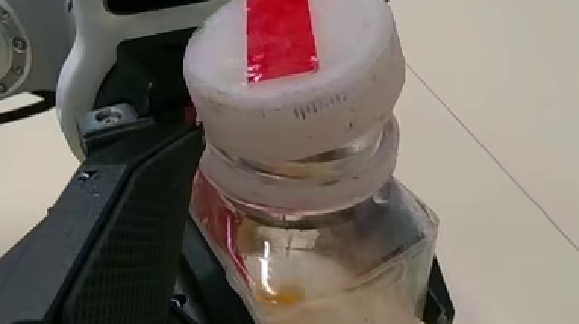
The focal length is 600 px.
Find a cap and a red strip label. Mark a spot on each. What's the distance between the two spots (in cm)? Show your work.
Cap: pixel (303, 114), depth ≈ 9.7 cm
Red strip label: pixel (281, 44), depth ≈ 11.1 cm
Gap across the image ≈ 1.3 cm
Depth gap = 11.1 - 9.7 = 1.4 cm
Total distance = √(gap across the image² + depth gap²) = √(1.3² + 1.4²) = 1.9 cm
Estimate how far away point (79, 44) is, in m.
0.156
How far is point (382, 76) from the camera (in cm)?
10.3
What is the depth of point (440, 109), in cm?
49.7
